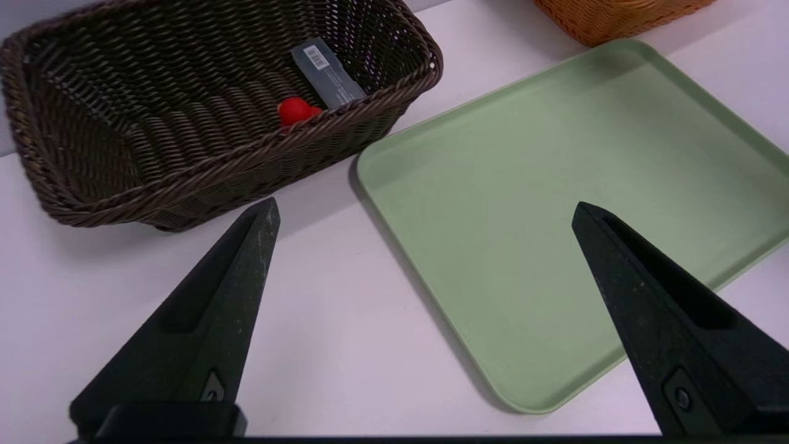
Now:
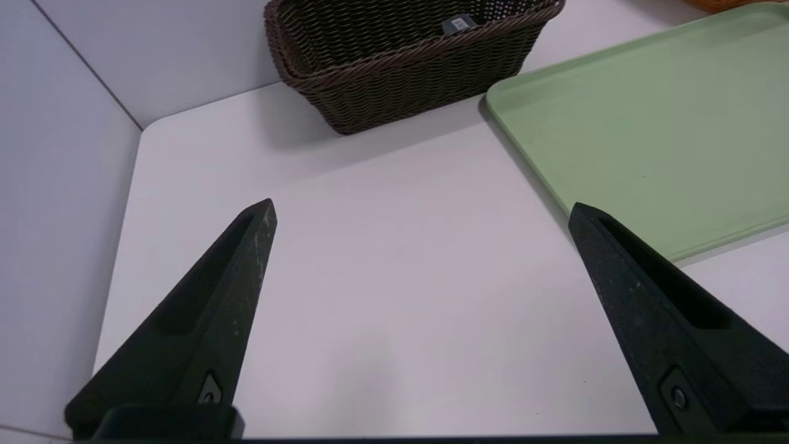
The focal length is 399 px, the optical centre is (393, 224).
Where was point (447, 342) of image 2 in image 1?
out of view
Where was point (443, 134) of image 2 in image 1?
[308, 223]
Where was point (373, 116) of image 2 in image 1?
[212, 209]
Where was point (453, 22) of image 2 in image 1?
[305, 55]
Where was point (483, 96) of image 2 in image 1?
[354, 161]
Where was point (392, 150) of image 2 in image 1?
hidden
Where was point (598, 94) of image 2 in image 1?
[478, 158]
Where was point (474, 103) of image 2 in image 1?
[344, 171]
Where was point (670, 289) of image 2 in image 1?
on the gripper
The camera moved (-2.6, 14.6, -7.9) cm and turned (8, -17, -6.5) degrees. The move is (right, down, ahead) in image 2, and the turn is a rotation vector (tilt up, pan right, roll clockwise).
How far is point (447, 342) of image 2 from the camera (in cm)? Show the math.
Match in image 1: out of view, so can't triangulate
Estimated depth ≈ 29.9 cm
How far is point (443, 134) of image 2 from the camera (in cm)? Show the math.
Match in image 1: (308, 223)
Lens distortion: small
Corrected for the turn = (308, 223) rotated by (-8, 17, 6.5) degrees = (425, 276)
Disparity in y = 276 - 134 = 142 px
Pixels from centre = 276 - 224 = 52 px
Depth = (focal length × move down - pixels from centre × move ahead) / disparity = (399 × 14.6 - 52 × (-7.9)) / 142 = (5825.4 - (-410.8)) / 142 = 6236.2 / 142 = 43.9 cm
